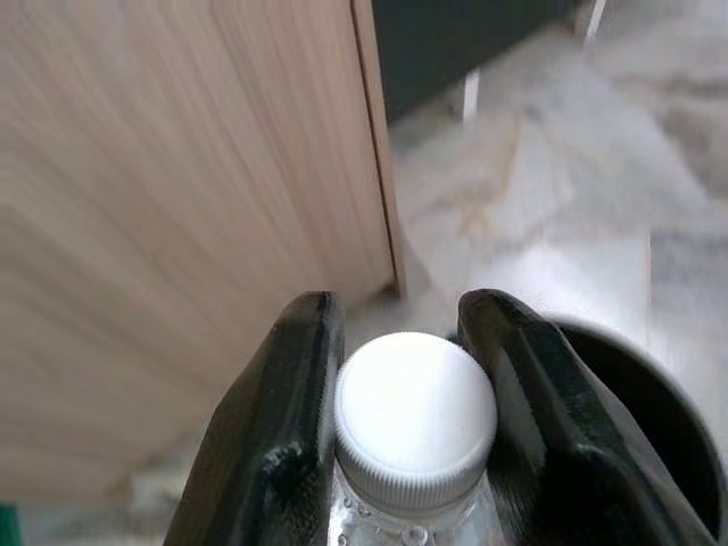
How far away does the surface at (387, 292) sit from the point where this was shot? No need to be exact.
~87 cm
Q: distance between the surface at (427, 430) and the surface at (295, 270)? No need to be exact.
~52 cm
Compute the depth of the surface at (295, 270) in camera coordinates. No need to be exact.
~58 cm
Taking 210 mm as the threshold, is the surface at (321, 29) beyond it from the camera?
yes
